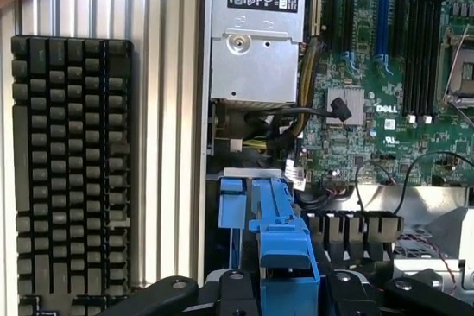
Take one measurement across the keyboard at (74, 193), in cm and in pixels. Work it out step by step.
True size ≈ 12.2 cm
Edges: (15, 193), (129, 193)
Size in the image = 129 − 15 = 114 px
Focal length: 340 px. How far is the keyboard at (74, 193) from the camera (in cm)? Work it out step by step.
Depth = focal length × true size ÷ size in the image = 340 × 12.2 ÷ 114 = 36.4 cm
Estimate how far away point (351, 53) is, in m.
0.384
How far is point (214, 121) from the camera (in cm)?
27.0
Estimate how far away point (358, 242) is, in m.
0.340
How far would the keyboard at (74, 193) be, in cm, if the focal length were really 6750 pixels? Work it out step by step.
Depth = focal length × true size ÷ size in the image = 6750 × 12.2 ÷ 114 = 722.4 cm
